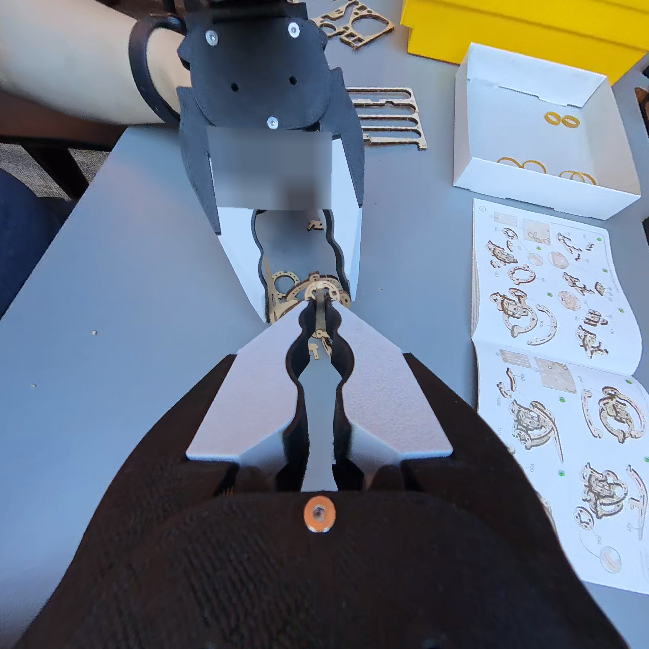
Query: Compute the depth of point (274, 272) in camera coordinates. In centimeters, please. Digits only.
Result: 22.9
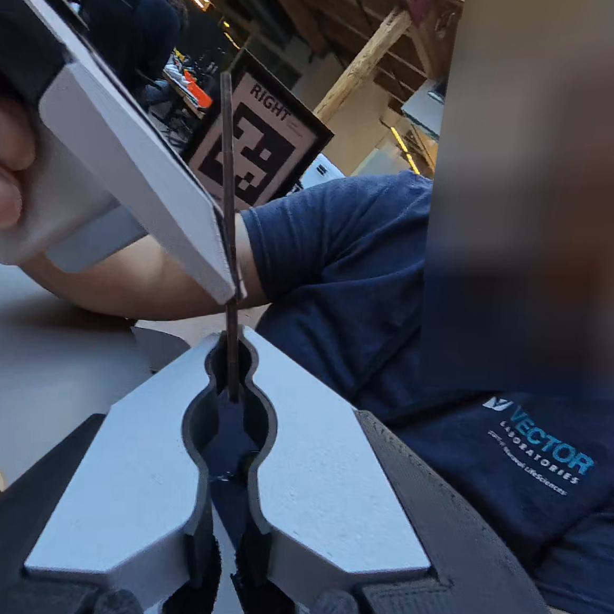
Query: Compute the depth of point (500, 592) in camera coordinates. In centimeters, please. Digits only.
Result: 6.1
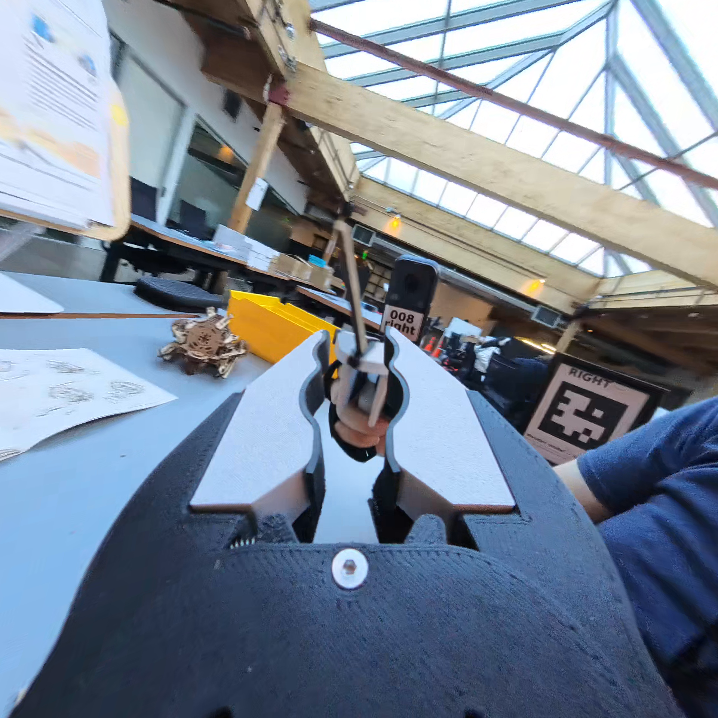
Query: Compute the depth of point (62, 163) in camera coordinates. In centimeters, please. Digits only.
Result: 37.7
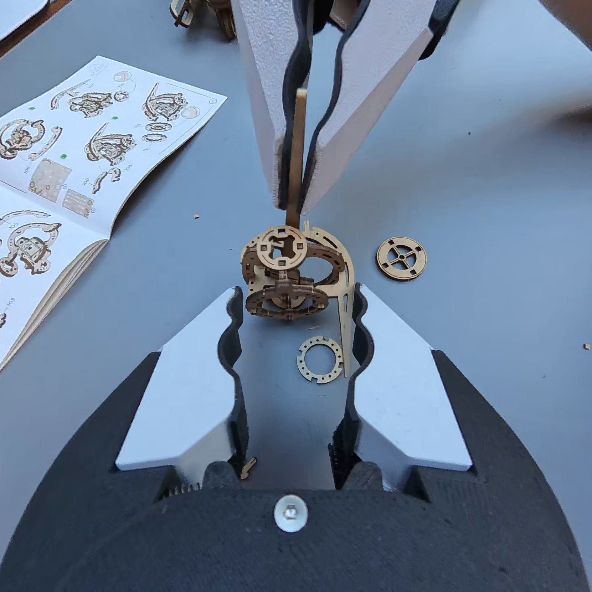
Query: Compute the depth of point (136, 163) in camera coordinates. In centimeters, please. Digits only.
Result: 21.0
